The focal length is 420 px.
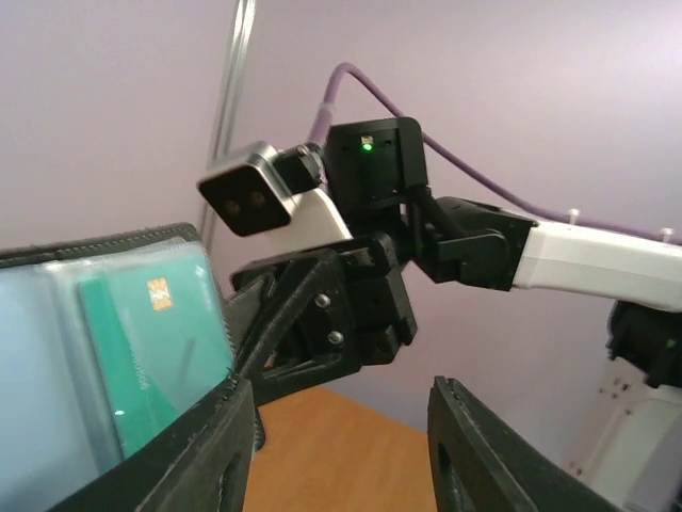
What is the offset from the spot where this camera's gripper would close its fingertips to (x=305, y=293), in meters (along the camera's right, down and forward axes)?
(-0.016, -0.014, 0.108)

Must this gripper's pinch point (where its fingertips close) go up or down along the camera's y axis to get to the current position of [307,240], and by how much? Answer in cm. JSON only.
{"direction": "up", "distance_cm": 4.1}

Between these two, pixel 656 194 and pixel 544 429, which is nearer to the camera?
pixel 656 194

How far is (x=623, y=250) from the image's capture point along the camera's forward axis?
32.6cm

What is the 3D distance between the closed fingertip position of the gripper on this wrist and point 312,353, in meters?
0.13

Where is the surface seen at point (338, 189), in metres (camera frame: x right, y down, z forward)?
(0.001, -0.044, 0.292)

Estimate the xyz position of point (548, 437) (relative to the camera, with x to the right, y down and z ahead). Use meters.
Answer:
(0.390, 0.342, 0.765)

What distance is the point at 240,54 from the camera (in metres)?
0.83

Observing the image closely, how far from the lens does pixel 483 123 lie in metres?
0.71

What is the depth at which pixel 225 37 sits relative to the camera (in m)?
0.81

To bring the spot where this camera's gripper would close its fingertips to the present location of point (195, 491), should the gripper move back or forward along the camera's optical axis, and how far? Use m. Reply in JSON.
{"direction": "back", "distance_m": 0.025}

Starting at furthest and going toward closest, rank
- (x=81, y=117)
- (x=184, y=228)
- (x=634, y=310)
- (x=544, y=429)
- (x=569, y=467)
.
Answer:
(x=544, y=429) > (x=81, y=117) > (x=569, y=467) > (x=634, y=310) > (x=184, y=228)

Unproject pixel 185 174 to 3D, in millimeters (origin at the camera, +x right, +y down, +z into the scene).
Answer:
(-308, -159, 844)

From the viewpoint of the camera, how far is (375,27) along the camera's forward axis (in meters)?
0.74

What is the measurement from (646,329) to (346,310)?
32.7 cm

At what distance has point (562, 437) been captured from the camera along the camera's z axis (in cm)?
75.7

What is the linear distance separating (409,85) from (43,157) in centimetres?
58.6

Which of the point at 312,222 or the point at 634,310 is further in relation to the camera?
the point at 634,310

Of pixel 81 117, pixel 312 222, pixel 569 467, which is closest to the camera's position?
pixel 312 222

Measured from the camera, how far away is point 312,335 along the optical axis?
0.716 feet

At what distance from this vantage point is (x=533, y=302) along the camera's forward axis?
2.398ft

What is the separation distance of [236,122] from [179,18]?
0.22 m

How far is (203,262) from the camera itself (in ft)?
0.55

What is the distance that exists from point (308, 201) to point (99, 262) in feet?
0.40

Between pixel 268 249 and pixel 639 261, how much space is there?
2.282 feet

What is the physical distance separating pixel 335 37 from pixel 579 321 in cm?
66.9

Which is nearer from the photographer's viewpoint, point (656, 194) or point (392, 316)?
point (392, 316)
